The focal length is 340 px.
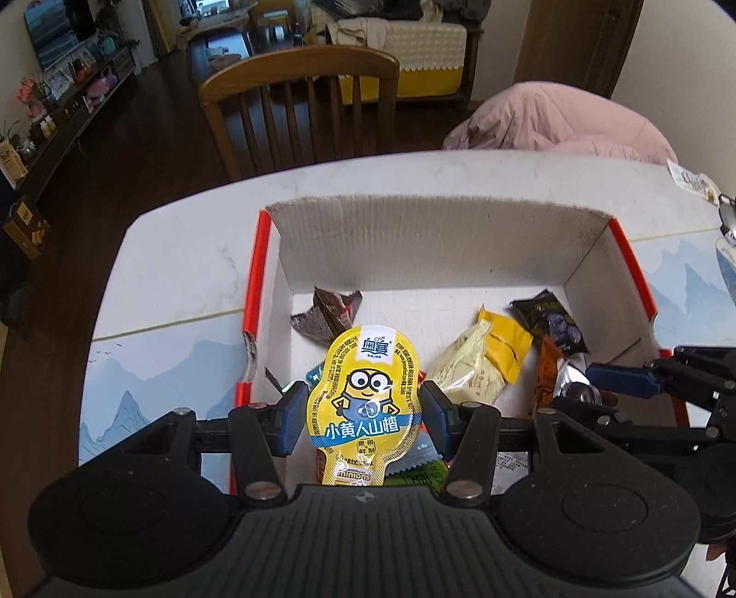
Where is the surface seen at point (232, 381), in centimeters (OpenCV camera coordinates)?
(-10.9, 6.2, 26.9)

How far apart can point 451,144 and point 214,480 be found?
781mm

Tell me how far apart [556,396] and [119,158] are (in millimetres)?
2551

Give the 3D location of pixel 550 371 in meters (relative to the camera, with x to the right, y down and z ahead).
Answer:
(0.137, 0.047, 0.222)

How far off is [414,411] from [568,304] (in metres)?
0.246

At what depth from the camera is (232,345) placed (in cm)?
28.5

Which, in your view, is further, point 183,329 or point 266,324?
point 183,329

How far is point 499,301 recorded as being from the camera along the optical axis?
30.4cm

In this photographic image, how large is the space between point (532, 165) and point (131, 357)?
544mm

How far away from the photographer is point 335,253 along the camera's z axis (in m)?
0.263

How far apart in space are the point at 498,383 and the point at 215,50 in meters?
3.898

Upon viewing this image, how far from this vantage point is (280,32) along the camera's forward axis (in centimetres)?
284.5

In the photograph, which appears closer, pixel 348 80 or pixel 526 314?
pixel 526 314

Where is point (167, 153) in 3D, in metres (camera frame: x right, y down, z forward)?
(-1.187, -0.922, 1.688)

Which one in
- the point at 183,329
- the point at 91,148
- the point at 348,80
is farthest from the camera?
the point at 91,148

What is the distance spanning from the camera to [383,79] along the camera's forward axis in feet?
2.106

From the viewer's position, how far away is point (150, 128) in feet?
6.198

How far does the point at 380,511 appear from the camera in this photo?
5.4cm

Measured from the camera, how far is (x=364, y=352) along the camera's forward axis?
16.3 centimetres

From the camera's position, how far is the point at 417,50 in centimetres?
136.6

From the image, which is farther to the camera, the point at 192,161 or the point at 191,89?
the point at 191,89

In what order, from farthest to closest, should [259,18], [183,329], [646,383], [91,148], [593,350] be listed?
[259,18] → [91,148] → [183,329] → [593,350] → [646,383]

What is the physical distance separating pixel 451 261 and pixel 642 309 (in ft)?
0.537
